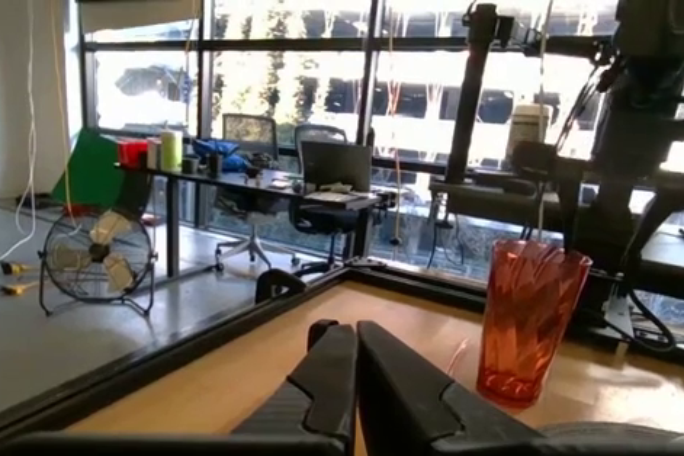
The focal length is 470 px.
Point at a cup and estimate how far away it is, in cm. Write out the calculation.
Location: (538, 273)
Opposite edges: (512, 405), (544, 244)
Size in the image = √((544 − 512)² + (405 − 244)²) = 164 px
Actual size ≈ 16.9 cm
Distance from the camera = focal length × actual size ÷ size in the image = 470 × 16.9 ÷ 164 = 48.4 cm
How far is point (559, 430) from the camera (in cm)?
43.7
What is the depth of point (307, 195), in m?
2.126
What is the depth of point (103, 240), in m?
2.506
